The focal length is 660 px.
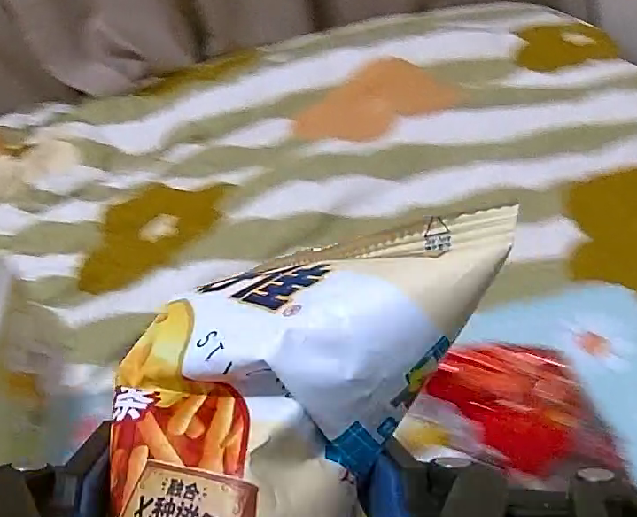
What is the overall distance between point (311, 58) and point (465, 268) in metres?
1.111

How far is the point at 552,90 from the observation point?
3.266 feet

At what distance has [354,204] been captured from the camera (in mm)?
896

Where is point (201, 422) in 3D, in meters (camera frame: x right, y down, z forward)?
(-0.020, 0.028, 0.109)

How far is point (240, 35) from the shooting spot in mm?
1413

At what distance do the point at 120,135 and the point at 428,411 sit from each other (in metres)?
1.009

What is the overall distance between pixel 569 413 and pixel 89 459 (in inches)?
10.03

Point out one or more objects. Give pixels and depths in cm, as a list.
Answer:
- floral bedspread [403, 133]: 98.6 cm
- red packet [509, 407]: 31.6 cm

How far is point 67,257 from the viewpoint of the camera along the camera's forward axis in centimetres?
95.9

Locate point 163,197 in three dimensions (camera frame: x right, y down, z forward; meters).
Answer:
(-0.239, -0.096, 1.004)

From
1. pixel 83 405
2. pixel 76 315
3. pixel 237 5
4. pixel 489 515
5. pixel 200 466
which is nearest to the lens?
pixel 489 515

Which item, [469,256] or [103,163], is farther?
[103,163]

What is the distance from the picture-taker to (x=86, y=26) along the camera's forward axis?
1334 mm

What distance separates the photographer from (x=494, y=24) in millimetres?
1209

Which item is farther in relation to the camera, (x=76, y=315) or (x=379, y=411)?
(x=76, y=315)

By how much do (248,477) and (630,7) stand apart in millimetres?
1425

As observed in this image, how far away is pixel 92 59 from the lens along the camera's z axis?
4.365 ft

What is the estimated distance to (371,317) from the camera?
11.4 cm
